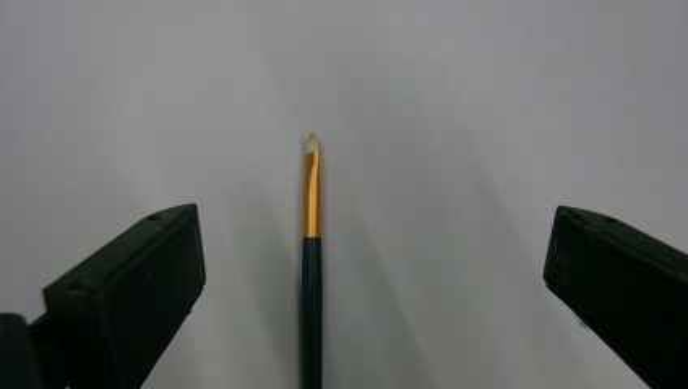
Question: Which one is less deep in the scene, the spot at (192, 192) or the spot at (555, 179)?
Answer: the spot at (192, 192)

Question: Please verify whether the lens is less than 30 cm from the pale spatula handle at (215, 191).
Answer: no pale spatula handle in this image

Question: What is the depth value of the spot at (338, 214)? Answer in centimetres.
Answer: 15.0 cm

